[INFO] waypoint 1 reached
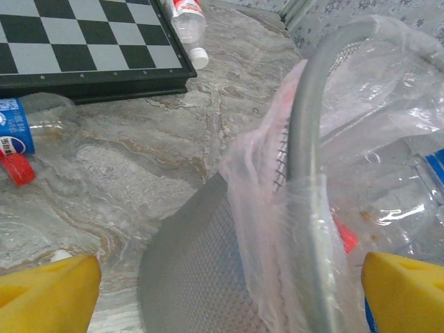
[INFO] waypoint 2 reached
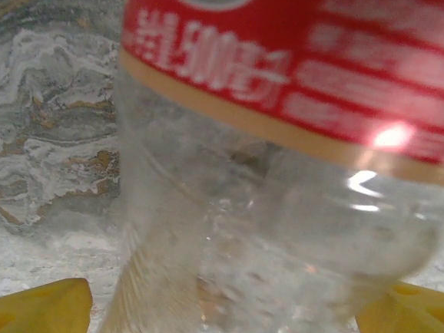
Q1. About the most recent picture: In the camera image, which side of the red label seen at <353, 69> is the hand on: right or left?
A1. left

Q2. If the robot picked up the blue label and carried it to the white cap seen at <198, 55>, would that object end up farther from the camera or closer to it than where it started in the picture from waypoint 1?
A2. farther

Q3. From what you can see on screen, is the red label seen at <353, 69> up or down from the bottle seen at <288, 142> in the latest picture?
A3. up

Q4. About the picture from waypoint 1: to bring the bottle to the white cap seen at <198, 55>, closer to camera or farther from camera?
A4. farther

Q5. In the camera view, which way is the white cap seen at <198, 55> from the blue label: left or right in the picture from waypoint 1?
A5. right

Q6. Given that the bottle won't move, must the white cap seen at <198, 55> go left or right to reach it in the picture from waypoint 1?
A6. left

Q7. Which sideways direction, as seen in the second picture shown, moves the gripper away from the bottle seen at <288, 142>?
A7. left

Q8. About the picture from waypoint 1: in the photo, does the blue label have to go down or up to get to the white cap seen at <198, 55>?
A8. up

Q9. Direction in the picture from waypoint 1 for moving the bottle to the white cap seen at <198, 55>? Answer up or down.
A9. up

